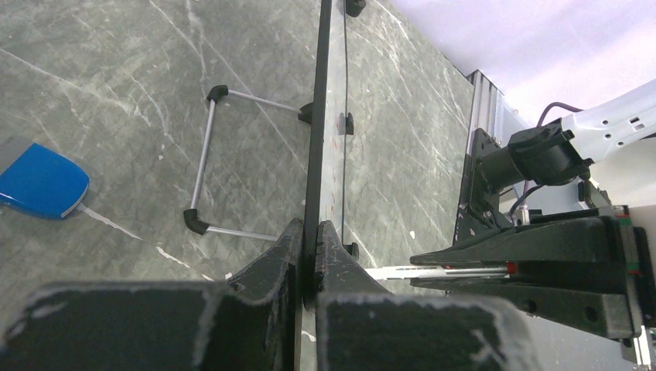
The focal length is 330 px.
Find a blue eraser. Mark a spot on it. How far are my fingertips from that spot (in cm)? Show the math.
Where the fingertips would meet: pixel (313, 227), depth ≈ 14.9 cm
Blue eraser: pixel (44, 182), depth ≈ 22.4 cm
Ahead = object depth - fingertip depth = 22.4 - 14.9 = 7.5 cm
Right of the fingertips ≈ -18.6 cm
Down from the fingertips ≈ -2.1 cm
Distance = √(ahead² + right² + down²) = √(7.5² + (-18.6)² + (-2.1)²) = 20.2 cm
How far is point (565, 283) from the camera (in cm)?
19.7
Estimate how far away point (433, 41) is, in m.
0.698
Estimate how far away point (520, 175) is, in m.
0.518
